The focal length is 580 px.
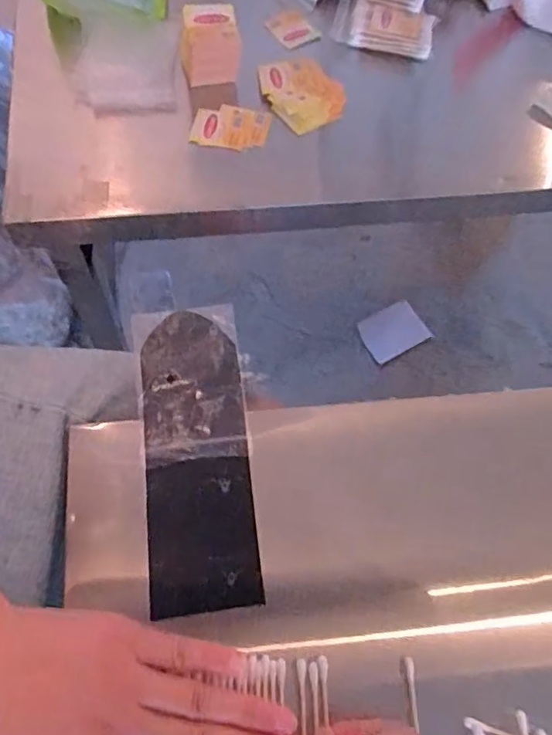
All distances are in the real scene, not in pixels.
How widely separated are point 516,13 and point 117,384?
0.544 meters

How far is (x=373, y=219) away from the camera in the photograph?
1.560 ft

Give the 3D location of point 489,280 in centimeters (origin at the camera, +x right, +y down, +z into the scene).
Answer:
(38.1, -15.5, 102.6)

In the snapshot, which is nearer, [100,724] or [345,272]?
[100,724]

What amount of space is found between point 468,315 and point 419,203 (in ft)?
1.918

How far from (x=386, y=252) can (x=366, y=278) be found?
0.063 metres

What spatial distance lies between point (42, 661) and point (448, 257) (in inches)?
36.41

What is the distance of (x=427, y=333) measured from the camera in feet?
3.166

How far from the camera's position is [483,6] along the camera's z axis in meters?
0.591

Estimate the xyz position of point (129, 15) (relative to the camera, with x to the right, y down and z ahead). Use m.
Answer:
(-0.130, -0.312, 0.509)

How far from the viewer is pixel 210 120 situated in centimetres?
48.0

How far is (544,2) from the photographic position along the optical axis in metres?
0.561

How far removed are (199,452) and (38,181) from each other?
0.828 ft

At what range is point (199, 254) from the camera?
101.6cm

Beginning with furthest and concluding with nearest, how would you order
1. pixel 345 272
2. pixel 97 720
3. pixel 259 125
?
pixel 345 272 > pixel 259 125 > pixel 97 720

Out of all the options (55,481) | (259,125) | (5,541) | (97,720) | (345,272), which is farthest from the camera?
(345,272)

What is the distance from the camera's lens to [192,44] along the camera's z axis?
18.66 inches

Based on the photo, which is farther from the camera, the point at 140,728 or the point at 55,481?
the point at 55,481

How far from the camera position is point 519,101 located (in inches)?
22.33

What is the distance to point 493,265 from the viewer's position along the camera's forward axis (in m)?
1.035

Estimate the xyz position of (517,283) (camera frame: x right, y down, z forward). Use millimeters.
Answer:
(437, -152, 1041)

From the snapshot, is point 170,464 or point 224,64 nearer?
point 170,464

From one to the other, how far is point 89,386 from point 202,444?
8.6 centimetres
